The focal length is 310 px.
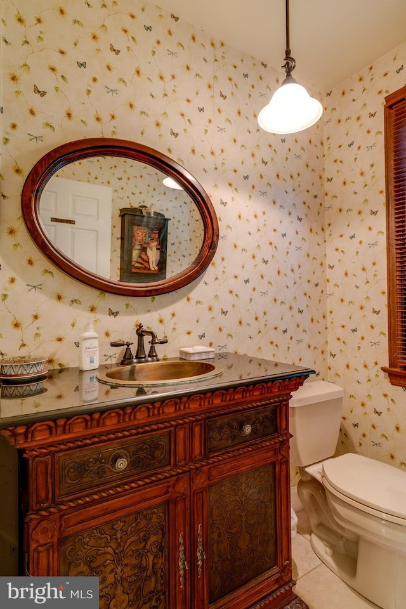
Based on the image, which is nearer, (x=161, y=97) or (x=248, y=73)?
(x=161, y=97)

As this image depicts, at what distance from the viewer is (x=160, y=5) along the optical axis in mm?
1573

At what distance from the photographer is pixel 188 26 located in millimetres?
1682

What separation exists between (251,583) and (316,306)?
160 centimetres

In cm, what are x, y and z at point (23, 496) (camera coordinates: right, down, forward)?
(-44, 48, 77)

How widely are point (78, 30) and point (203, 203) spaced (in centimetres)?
91

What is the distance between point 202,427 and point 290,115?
1278 millimetres

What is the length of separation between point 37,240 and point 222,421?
99 centimetres

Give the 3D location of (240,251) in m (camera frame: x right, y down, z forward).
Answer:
(0.22, -0.31, 1.83)

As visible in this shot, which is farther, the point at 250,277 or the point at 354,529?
the point at 250,277

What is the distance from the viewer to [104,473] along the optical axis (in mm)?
862

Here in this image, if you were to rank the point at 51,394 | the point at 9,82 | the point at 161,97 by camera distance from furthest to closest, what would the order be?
1. the point at 161,97
2. the point at 9,82
3. the point at 51,394

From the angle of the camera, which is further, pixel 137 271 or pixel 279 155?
pixel 279 155

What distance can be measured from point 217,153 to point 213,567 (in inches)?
74.0

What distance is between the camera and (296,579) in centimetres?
150

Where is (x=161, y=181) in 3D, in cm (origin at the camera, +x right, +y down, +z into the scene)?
(-21, -61, 155)

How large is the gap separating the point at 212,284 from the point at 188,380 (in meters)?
0.77

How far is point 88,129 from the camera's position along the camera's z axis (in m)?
1.38

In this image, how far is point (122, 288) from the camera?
1.41m

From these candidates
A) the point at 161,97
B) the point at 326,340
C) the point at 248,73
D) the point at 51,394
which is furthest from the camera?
the point at 326,340

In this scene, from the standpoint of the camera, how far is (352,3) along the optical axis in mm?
1588

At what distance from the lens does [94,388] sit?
3.20 ft

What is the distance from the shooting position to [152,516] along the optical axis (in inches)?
37.2
